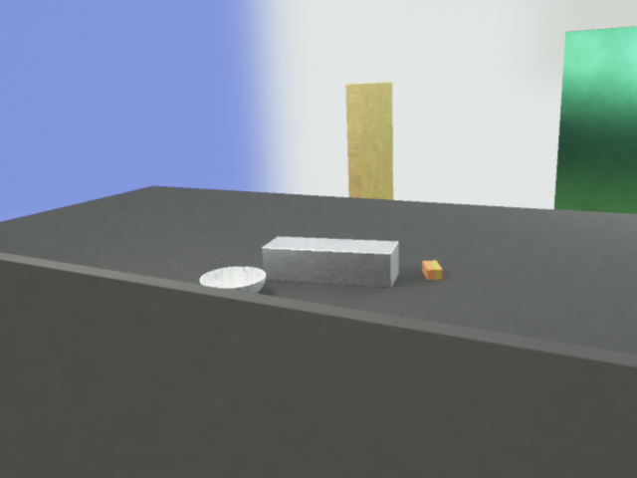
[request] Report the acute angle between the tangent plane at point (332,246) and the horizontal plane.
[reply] about 1°
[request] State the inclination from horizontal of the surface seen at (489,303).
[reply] about 0°
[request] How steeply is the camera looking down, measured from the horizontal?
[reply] about 15°
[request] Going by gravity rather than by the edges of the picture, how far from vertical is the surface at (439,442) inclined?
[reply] about 0°
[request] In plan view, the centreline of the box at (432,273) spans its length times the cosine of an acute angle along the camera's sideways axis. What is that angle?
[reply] about 90°
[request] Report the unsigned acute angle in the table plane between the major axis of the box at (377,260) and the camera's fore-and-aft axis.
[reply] about 72°
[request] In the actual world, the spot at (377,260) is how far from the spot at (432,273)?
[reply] about 10 centimeters
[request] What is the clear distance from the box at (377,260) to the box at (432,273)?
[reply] about 4 centimeters
